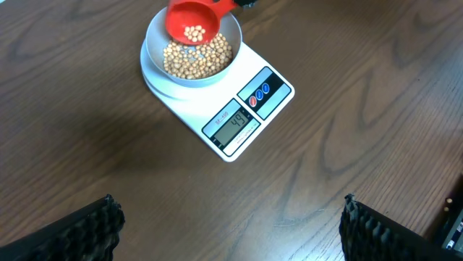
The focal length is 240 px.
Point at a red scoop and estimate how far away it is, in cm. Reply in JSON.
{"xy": [190, 13], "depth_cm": 28.0}
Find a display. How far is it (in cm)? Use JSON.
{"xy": [239, 120], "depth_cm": 33.7}
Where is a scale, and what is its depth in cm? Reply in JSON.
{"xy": [227, 109], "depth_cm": 33.7}
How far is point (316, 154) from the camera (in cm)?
34.8
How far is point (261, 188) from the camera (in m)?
0.330
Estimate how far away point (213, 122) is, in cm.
33.0
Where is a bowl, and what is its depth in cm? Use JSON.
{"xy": [158, 37], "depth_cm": 31.3}
